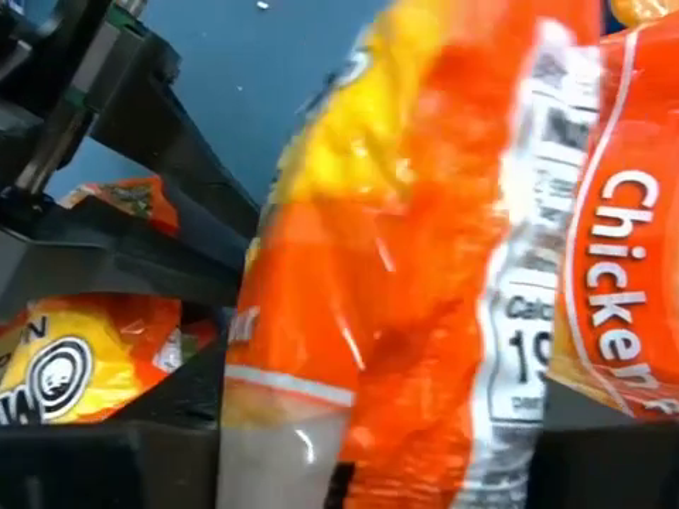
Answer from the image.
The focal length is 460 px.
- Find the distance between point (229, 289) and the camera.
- 0.150 meters
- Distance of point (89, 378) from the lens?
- 0.123 meters
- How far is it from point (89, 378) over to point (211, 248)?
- 0.058 meters
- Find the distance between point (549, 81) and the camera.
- 0.064 meters
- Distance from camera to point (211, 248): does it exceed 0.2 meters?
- no
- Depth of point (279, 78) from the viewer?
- 0.176 meters
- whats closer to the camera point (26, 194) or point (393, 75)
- point (393, 75)
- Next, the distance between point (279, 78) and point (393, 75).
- 0.127 meters
